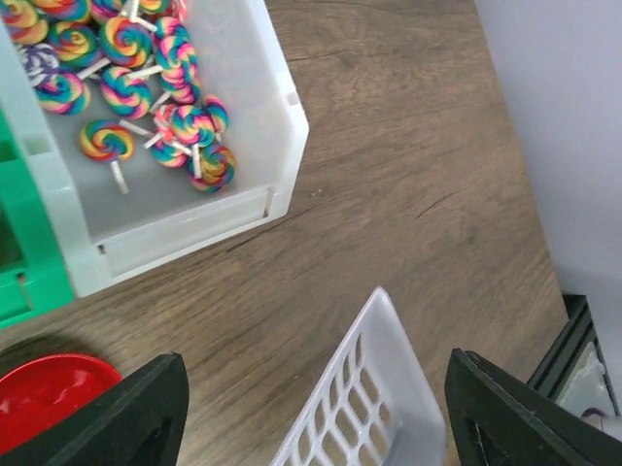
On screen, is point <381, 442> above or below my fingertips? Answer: below
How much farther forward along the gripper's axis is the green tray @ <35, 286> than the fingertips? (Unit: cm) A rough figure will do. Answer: 6 cm
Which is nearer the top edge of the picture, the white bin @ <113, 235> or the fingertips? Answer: the white bin @ <113, 235>
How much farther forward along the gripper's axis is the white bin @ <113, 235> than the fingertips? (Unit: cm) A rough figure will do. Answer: 8 cm
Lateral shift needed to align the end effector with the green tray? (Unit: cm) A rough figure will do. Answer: left 11 cm
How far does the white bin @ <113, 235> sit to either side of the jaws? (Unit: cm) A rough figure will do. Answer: left 9 cm
